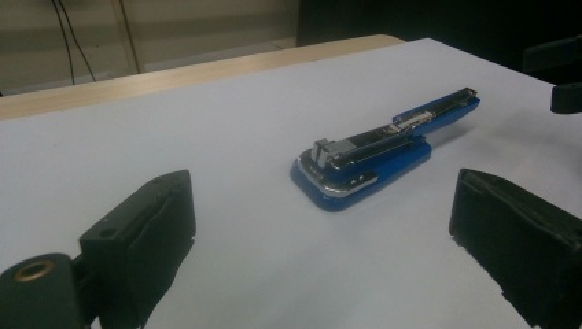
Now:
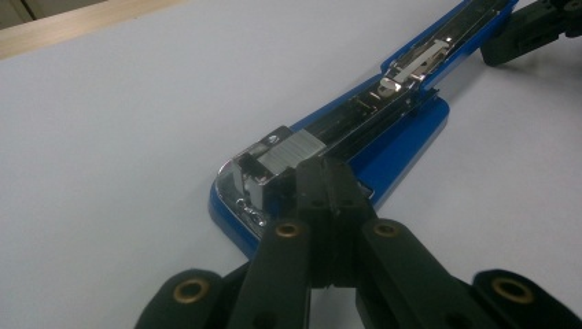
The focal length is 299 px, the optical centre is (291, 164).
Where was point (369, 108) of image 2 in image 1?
[381, 137]
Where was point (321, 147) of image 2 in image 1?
[354, 147]
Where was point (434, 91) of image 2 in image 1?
[422, 137]
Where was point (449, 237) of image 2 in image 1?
[416, 209]
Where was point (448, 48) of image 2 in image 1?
[432, 116]
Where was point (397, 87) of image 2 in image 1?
[399, 129]
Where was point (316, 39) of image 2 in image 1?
[357, 101]
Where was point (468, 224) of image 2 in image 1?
[429, 206]
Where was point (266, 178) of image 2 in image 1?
[329, 153]
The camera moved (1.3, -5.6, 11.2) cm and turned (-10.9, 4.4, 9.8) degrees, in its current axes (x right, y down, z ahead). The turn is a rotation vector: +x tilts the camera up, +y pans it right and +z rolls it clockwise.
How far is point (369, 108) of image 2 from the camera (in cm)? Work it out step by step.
Same point in image 1: (381, 137)
Lens distortion: small
With the camera's turn undone = (381, 137) rotated by (10.9, -4.4, -9.8) degrees = (349, 66)
Disparity in y = 66 − 108 = -42 px
Pixels from centre = 66 − 164 = -98 px
Depth = (focal length × move down − pixels from centre × move ahead) / disparity = (299 × (-5.6) − (-98) × 11.2) / (-42) = (-1674.4 − (-1097.6)) / (-42) = -576.8 / (-42) = 13.7 cm
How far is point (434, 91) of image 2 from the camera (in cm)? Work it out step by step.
Same point in image 1: (422, 137)
Lens distortion: small
With the camera's turn undone = (422, 137) rotated by (10.9, -4.4, -9.8) degrees = (389, 59)
Disparity in x = 389 − 434 = -45 px
Pixels from centre = 389 − 291 = 98 px
Depth = (focal length × move right − pixels from centre × move ahead) / disparity = (299 × 1.3 − 98 × 11.2) / (-45) = (388.7 − 1097.6) / (-45) = -708.9 / (-45) = 15.8 cm
